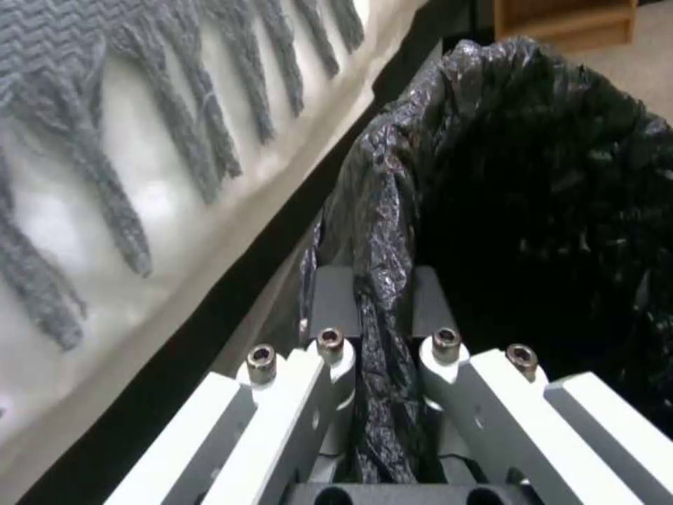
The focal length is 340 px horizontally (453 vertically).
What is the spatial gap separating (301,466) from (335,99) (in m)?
0.345

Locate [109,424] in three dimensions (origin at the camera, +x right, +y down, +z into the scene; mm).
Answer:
(-166, 92, 248)

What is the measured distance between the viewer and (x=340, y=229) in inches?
5.60

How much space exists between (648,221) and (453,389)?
6.21 inches

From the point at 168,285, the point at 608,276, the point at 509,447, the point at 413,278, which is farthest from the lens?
the point at 168,285

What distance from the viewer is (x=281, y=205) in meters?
0.361

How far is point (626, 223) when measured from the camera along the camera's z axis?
18.1 cm

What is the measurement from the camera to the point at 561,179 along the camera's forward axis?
0.185m

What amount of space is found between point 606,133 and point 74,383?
299 millimetres

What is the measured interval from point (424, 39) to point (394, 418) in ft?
2.849

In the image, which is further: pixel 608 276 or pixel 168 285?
pixel 168 285

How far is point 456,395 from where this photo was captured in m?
0.088

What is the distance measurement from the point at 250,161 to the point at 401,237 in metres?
0.198

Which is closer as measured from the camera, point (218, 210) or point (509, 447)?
point (509, 447)

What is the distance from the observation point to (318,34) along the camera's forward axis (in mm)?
339

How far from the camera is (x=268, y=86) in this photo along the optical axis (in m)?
0.289

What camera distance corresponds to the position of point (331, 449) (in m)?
0.097

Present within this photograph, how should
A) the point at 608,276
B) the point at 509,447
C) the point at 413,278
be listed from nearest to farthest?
1. the point at 509,447
2. the point at 413,278
3. the point at 608,276

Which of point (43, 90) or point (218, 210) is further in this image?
point (218, 210)

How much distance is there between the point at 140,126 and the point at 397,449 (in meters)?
0.209

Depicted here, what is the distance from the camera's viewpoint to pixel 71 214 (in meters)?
0.182

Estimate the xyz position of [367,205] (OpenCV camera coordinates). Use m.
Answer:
(0.010, -0.013, 0.119)

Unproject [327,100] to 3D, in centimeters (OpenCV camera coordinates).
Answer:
(-1.1, -12.3, 36.4)
